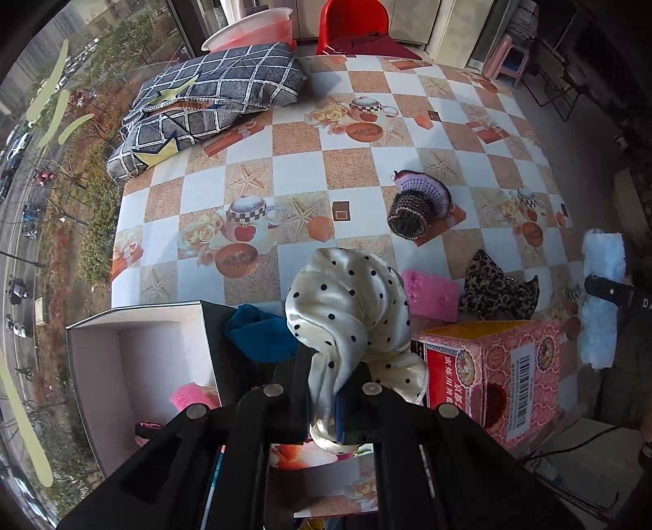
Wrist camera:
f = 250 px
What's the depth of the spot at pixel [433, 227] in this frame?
~279 millimetres
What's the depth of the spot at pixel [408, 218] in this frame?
~244 millimetres
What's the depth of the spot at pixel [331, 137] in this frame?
~304 millimetres
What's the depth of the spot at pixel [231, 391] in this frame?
~176 millimetres
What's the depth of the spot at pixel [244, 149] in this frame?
~304 millimetres
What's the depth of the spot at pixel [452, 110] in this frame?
~315 millimetres
